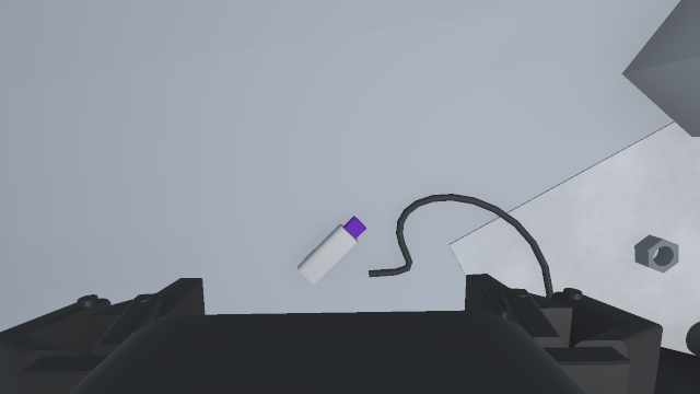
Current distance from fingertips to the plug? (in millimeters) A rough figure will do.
86
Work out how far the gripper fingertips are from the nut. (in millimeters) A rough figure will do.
227
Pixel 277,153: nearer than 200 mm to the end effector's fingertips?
Yes.
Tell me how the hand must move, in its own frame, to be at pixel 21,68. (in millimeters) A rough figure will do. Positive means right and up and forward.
(-171, 95, 90)
